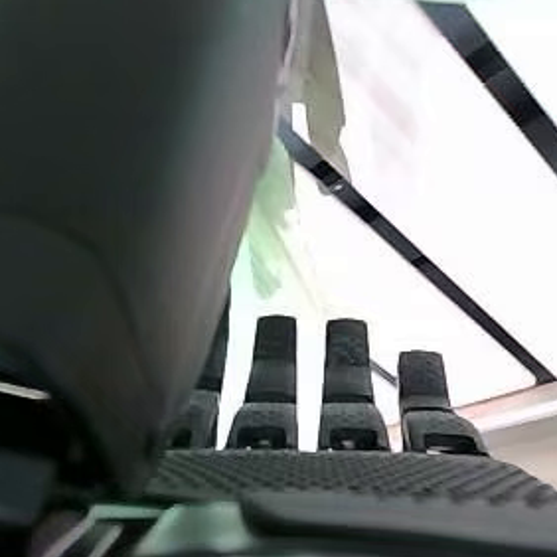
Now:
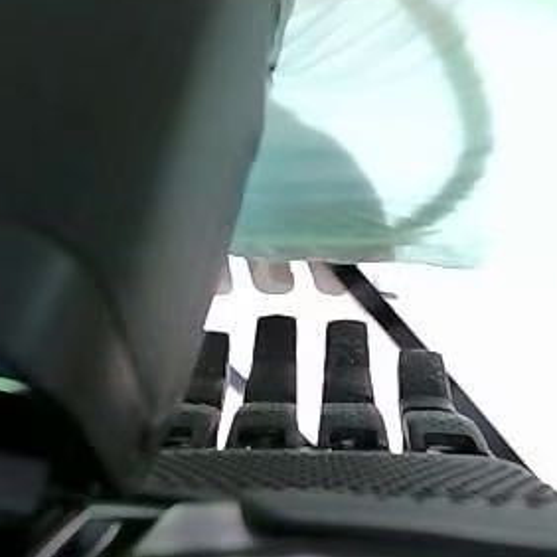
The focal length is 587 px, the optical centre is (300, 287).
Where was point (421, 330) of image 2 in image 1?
out of view
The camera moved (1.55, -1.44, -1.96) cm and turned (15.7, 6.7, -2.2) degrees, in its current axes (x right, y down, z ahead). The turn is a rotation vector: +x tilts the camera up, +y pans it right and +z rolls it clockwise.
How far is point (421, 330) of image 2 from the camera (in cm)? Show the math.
In image 1: out of view, so can't triangulate
Estimated depth: about 23.9 cm
